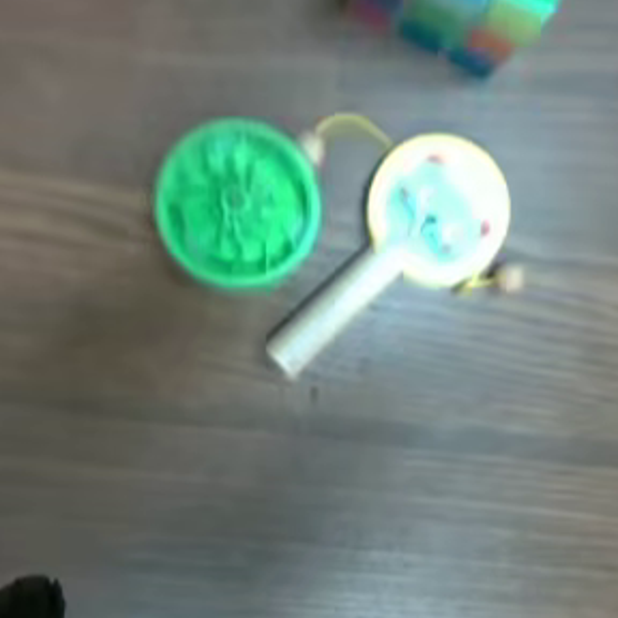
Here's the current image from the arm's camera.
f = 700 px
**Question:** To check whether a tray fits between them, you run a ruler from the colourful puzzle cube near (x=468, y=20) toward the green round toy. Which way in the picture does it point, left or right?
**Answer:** left

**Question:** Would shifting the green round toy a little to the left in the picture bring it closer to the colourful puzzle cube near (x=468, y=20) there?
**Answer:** no

